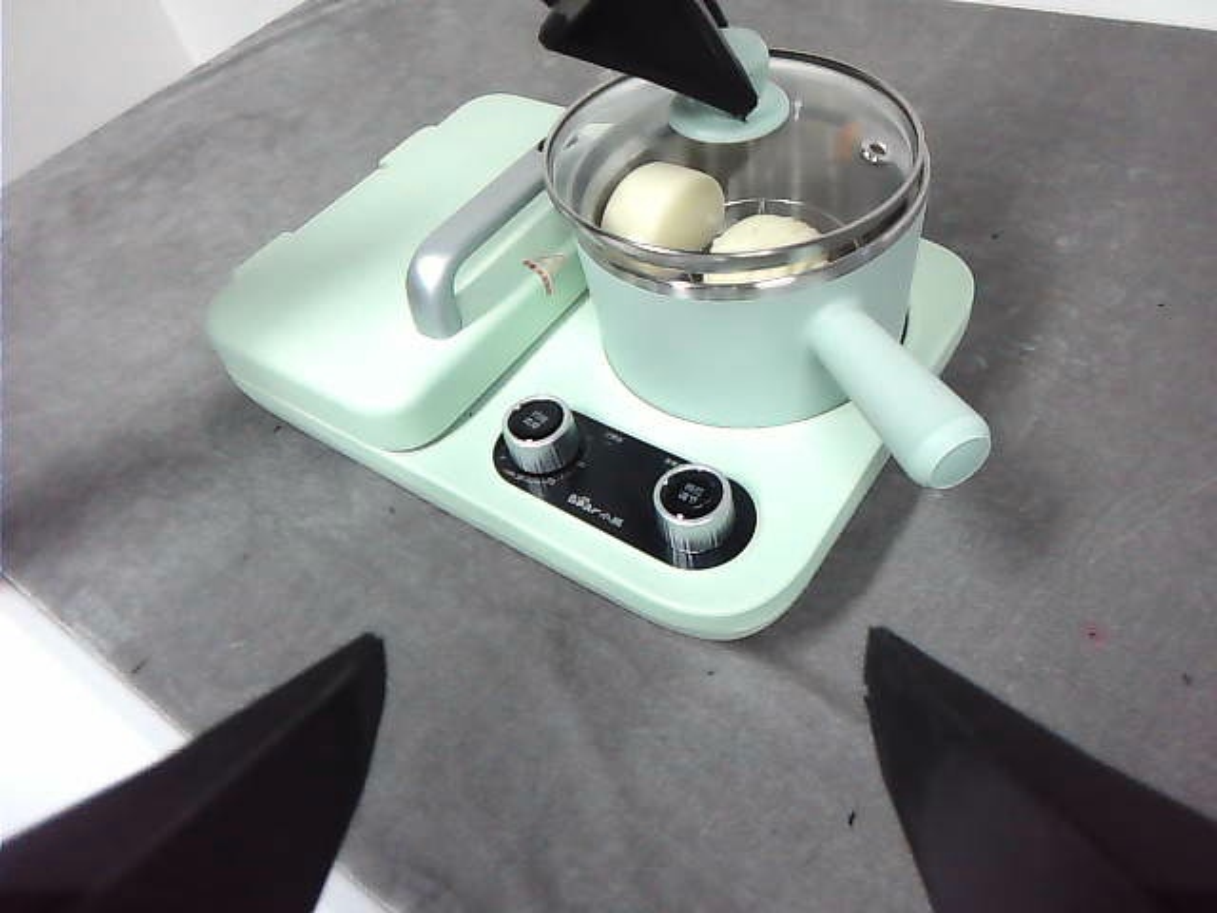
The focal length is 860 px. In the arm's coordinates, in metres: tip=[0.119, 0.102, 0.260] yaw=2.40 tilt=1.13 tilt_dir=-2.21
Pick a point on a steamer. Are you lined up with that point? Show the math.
Steamer: at (734, 331)
Spot straight below the gripper: below the image
Offset right in the image: about 0.021 m
Offset up in the image: about 0.212 m
Image right, in the arm's axes = (cos(yaw), sin(yaw)) = (cos(2.40), sin(2.40)) = (-0.737, 0.675)
Image up, in the arm's axes = (-sin(yaw), cos(yaw)) = (-0.675, -0.737)
Move = offset right * image right + offset up * image up = 0.021 * (-0.737, 0.675) + 0.212 * (-0.675, -0.737) = (-0.159, -0.142) m
Target = tip + move = (0.119, 0.102) + (-0.159, -0.142) = (-0.040, -0.040) m
Length of the move = sqrt((-0.159)^2 + (-0.142)^2) = 0.213 m
Lined up (within 0.02 m)? 0.213 >= 0.02, so no
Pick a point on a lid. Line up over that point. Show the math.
Lid: at (820, 116)
Spot straight below the gripper: below the image
Offset right in the image: about 0.071 m
Offset up in the image: about 0.315 m
Image right, in the arm's axes = (cos(yaw), sin(yaw)) = (cos(2.40), sin(2.40)) = (-0.737, 0.675)
Image up, in the arm's axes = (-sin(yaw), cos(yaw)) = (-0.675, -0.737)
Move = offset right * image right + offset up * image up = 0.071 * (-0.737, 0.675) + 0.315 * (-0.675, -0.737) = (-0.265, -0.184) m
Target = tip + move = (0.119, 0.102) + (-0.265, -0.184) = (-0.146, -0.082) m
Length of the move = sqrt((-0.265)^2 + (-0.184)^2) = 0.323 m
Lined up already (within 0.02 m)? 0.323 >= 0.02, so no
